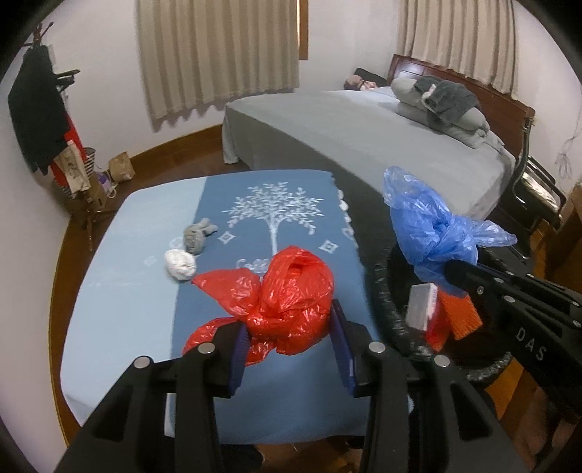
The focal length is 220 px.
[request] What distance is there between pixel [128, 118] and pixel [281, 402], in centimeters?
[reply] approx 230.0 centimeters
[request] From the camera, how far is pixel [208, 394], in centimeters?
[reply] It's 5.4 centimeters away.
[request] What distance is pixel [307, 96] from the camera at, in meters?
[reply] 1.465 meters, roughly.
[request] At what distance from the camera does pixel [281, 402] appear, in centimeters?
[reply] 22.8 centimeters from the camera.
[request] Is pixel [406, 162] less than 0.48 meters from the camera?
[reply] No.
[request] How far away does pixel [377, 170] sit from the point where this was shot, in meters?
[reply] Somewhere near 0.685 meters.
